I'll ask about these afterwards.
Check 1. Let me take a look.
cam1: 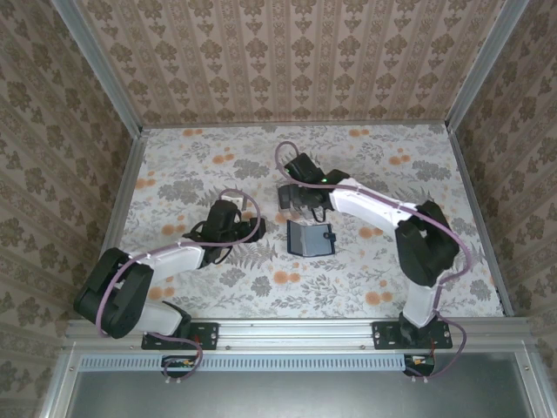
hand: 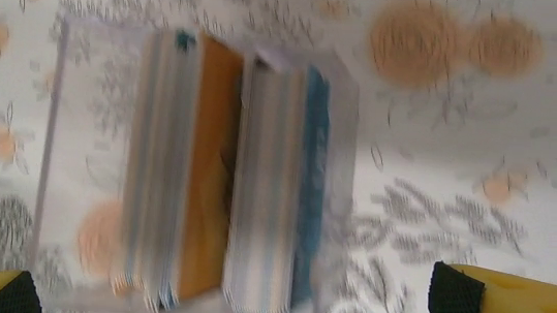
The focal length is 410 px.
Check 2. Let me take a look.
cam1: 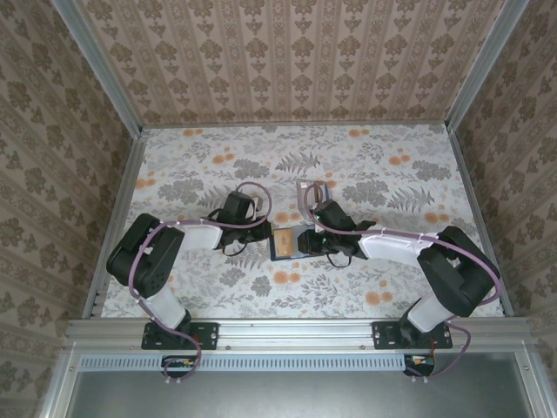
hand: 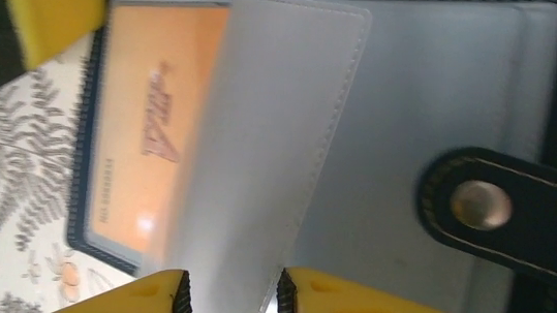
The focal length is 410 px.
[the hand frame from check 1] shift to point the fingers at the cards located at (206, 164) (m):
0.009 to the left, then 0.005 up
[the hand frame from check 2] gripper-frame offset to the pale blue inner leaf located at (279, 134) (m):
0.014 to the right, then 0.021 up, then 0.038 forward
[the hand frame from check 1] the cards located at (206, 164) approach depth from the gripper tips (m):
0.048
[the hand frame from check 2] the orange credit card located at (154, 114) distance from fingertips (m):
0.076
